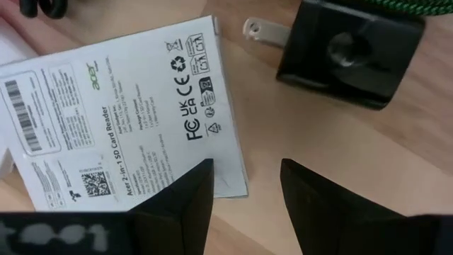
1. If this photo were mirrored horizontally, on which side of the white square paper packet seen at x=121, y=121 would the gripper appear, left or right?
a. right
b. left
b
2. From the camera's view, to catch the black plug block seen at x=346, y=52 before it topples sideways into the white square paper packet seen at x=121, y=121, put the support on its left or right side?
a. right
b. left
b
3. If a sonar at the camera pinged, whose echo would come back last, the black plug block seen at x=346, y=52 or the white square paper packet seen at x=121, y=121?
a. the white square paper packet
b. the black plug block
a
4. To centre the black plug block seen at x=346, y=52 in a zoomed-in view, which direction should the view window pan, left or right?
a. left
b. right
b
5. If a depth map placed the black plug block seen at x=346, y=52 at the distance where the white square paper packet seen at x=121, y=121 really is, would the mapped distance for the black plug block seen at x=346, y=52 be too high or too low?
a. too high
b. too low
a
